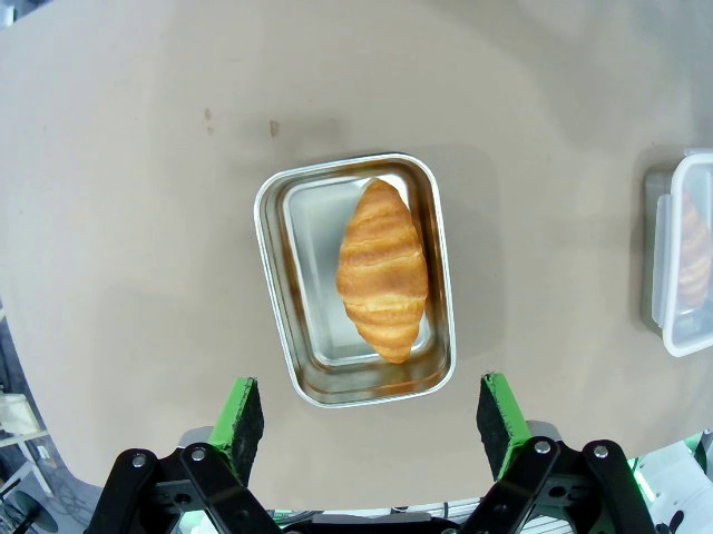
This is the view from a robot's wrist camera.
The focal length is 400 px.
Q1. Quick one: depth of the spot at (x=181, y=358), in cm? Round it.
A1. Maybe 36cm.

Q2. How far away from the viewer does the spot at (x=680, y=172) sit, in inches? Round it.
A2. Somewhere near 10in.

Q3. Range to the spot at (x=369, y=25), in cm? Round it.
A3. 28cm from the camera.

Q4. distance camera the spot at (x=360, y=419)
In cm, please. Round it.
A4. Estimated at 38cm.

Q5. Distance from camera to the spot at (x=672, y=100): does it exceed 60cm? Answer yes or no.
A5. no

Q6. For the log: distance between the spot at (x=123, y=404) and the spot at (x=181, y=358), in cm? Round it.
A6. Estimated: 11cm.

